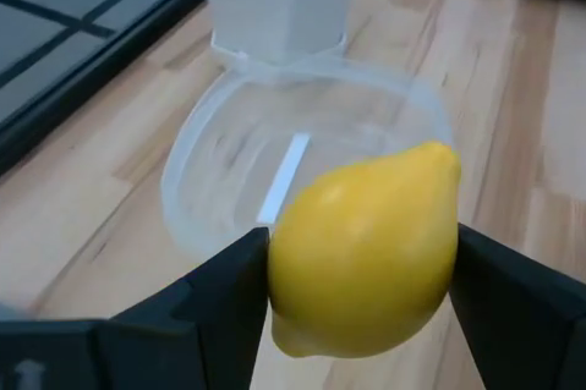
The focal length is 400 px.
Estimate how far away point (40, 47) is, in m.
1.727
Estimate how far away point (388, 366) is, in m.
0.216
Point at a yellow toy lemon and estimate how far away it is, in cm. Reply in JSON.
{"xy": [365, 239], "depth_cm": 8.2}
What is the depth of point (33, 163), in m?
0.296
